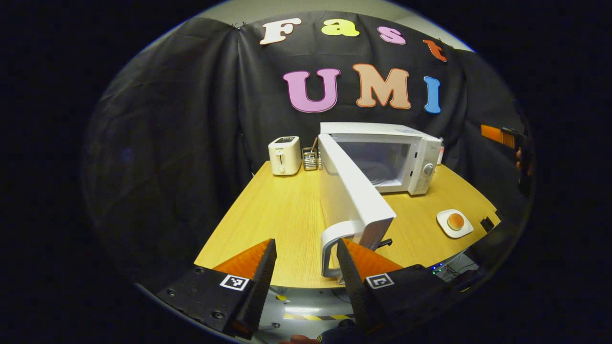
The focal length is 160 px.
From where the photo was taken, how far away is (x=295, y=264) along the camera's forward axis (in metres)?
0.287

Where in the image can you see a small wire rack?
(310, 159)

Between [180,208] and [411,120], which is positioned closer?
[180,208]

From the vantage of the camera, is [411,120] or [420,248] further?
[411,120]

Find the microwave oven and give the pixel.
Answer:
[382, 155]

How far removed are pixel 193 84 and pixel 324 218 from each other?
0.826m

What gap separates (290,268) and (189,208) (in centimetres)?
50.9

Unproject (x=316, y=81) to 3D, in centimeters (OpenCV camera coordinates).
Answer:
(6.5, -58.3, 69.8)

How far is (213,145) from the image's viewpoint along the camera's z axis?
0.657 meters

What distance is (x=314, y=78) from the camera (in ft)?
2.261

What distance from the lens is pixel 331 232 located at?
0.501 feet

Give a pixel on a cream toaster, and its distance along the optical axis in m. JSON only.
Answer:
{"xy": [284, 155], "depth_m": 0.654}

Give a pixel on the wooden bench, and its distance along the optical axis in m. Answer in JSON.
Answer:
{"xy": [268, 215], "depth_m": 0.455}

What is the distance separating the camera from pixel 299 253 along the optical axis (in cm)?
31.8

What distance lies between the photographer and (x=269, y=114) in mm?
829

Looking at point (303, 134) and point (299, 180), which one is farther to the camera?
point (303, 134)

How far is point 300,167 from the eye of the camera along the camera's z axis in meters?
0.804

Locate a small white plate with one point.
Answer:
(466,231)

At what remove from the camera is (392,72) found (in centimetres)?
57.0

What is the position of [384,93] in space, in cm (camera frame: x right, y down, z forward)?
(44.7, -52.0, 66.4)

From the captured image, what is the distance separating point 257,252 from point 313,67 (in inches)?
36.65

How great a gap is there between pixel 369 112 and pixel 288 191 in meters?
0.661
